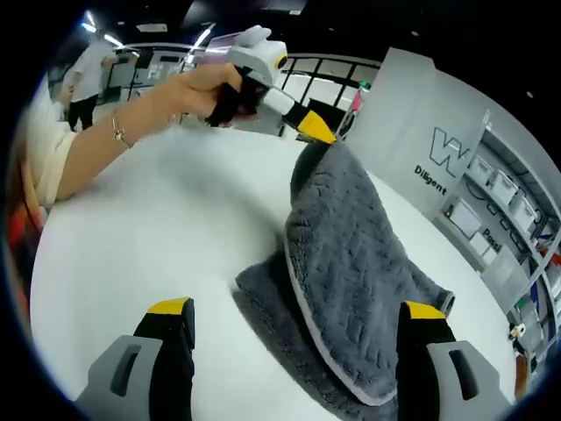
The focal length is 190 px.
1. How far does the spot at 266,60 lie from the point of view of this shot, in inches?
6.2in
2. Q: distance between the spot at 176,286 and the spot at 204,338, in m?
0.057m
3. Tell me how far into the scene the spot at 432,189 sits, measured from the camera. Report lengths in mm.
1901mm
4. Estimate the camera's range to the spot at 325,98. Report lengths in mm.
3407mm
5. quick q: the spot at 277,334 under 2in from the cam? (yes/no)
no
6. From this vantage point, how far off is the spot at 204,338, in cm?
11.6cm
